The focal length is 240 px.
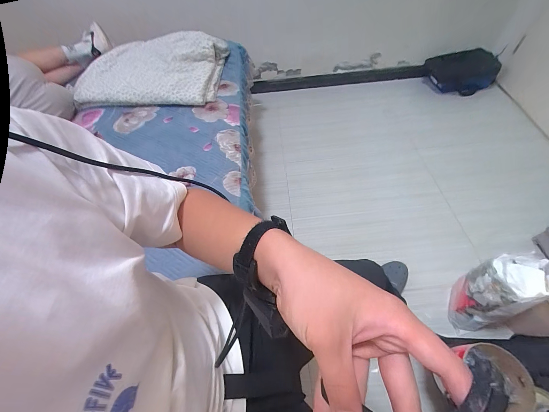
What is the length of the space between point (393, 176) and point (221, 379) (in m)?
1.22

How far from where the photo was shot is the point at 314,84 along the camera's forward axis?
155.4 centimetres

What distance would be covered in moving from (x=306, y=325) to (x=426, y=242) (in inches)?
43.70

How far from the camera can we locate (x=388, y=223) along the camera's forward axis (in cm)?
114.5

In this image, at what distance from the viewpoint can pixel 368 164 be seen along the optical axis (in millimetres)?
1329

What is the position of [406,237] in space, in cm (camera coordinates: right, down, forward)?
(60.0, 14.5, 109.7)

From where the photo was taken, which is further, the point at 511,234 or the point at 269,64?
the point at 269,64

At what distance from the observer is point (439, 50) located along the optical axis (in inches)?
54.78

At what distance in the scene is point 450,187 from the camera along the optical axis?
3.815 ft

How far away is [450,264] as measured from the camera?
1.09m

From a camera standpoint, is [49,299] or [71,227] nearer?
[49,299]

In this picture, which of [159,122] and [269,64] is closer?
[159,122]

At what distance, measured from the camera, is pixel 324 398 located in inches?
6.88

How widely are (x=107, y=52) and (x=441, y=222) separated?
67.65 inches

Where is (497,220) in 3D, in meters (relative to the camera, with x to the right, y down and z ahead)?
(0.984, 0.064, 1.067)

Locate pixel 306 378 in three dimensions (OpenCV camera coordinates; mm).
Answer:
(66, 356, 501)

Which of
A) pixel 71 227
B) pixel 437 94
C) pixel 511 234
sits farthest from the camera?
pixel 437 94

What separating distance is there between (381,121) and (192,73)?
111.7 centimetres

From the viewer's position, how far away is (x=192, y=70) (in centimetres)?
95.1

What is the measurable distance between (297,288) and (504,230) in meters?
1.30

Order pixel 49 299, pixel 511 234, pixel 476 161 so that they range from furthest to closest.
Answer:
pixel 476 161 > pixel 511 234 > pixel 49 299

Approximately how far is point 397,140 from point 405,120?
0.577ft

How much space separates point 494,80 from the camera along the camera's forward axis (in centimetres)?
146.5
